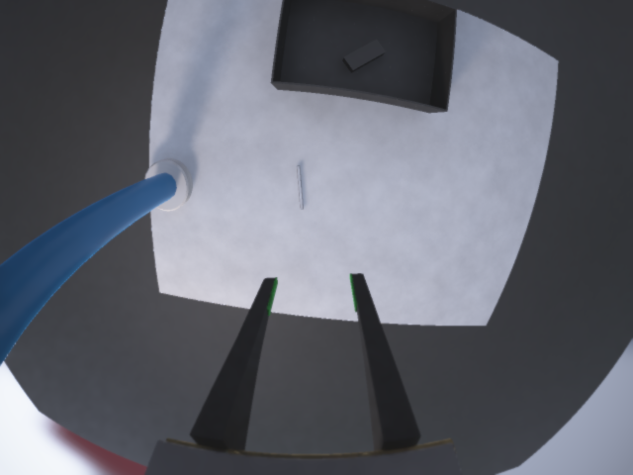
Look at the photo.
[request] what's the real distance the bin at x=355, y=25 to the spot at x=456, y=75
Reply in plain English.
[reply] The distance from the bin at x=355, y=25 to the spot at x=456, y=75 is 0.182 meters.
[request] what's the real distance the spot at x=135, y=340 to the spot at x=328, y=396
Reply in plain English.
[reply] The distance from the spot at x=135, y=340 to the spot at x=328, y=396 is 1.435 meters.
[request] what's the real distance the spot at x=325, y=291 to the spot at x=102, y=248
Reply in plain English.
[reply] The distance from the spot at x=325, y=291 to the spot at x=102, y=248 is 1.558 meters.
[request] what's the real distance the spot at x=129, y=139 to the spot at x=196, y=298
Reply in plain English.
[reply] The distance from the spot at x=129, y=139 to the spot at x=196, y=298 is 1.108 meters.
